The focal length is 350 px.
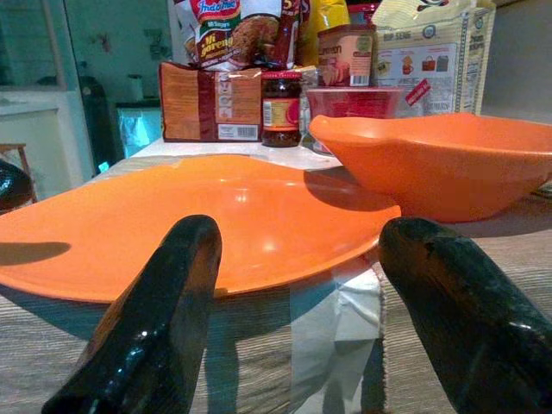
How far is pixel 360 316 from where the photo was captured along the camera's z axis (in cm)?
17.7

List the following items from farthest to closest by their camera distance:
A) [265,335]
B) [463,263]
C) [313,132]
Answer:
[313,132] → [265,335] → [463,263]

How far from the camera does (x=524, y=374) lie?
55 mm

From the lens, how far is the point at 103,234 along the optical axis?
21.0 cm

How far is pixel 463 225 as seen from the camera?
0.229 m

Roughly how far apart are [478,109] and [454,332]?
0.537 m

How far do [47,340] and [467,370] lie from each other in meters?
0.176

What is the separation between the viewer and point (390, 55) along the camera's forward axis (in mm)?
519

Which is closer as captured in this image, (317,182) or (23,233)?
(23,233)

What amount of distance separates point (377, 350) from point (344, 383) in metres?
0.044

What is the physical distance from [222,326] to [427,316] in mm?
109

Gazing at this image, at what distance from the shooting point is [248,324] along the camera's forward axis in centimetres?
16.8

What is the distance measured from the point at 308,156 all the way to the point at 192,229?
1.276 ft

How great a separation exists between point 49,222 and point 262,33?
424 millimetres

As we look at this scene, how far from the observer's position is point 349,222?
0.206m

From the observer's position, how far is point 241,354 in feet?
0.565

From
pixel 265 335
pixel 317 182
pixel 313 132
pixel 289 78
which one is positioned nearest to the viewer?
pixel 265 335

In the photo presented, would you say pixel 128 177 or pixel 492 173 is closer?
pixel 492 173

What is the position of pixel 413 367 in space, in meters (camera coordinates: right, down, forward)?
(0.072, 0.087, 0.185)

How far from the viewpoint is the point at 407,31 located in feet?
1.603

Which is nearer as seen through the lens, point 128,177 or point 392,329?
point 392,329

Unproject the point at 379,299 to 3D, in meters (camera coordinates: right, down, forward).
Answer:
(0.051, 0.047, 0.173)

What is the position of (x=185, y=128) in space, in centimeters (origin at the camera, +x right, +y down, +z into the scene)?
(-14.9, -12.3, 56.6)
